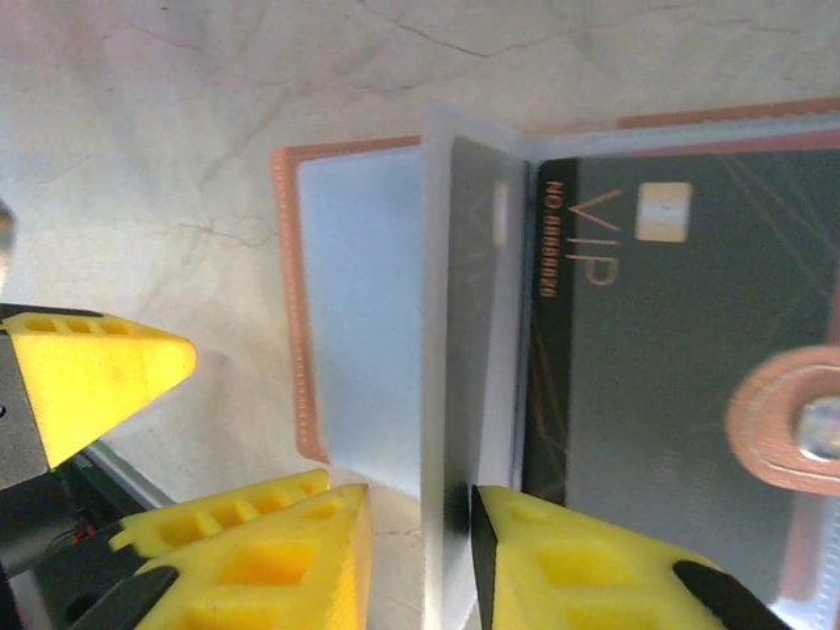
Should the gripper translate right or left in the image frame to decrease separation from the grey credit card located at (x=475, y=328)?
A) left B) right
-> B)
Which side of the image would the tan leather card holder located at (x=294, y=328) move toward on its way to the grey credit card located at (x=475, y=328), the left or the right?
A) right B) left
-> A)
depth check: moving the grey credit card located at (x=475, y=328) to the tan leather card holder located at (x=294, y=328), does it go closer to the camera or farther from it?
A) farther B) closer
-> A)
